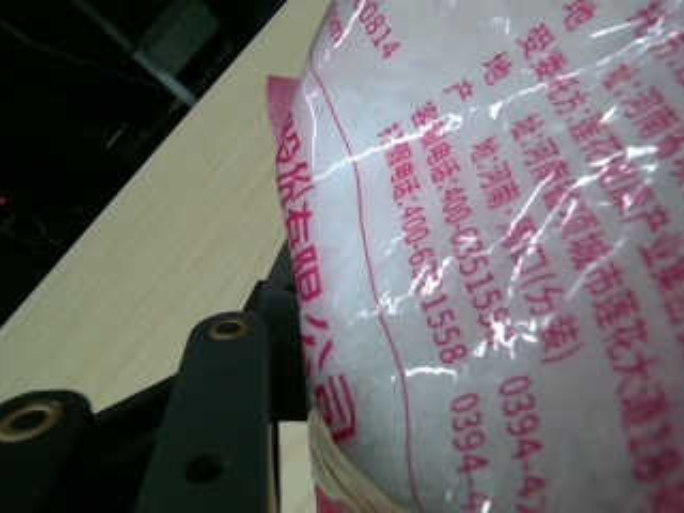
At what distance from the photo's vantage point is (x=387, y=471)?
6.7 cm

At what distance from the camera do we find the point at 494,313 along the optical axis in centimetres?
6.3

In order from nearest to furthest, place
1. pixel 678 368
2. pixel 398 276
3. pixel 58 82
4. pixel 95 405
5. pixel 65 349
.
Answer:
pixel 678 368
pixel 398 276
pixel 95 405
pixel 65 349
pixel 58 82

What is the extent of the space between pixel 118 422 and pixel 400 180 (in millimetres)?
57

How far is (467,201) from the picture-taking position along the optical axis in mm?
70

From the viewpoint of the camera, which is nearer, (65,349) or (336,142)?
(336,142)

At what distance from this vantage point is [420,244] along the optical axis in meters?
0.072

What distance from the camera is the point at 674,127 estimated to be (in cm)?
5.7

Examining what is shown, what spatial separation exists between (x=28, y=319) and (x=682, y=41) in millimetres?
524

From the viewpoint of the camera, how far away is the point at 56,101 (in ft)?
5.887

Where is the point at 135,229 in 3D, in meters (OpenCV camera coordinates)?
(-0.177, -0.023, 0.417)

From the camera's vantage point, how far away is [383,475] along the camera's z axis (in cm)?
6.8

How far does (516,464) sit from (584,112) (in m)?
0.050

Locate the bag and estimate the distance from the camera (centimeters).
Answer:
(571,244), 6.0 centimeters

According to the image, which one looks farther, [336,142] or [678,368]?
[336,142]

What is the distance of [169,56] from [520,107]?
1.670m

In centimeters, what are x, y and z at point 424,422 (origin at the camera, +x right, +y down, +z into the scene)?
(1.2, 2.3, 6.5)

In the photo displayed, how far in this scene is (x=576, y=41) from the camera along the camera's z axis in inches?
2.62
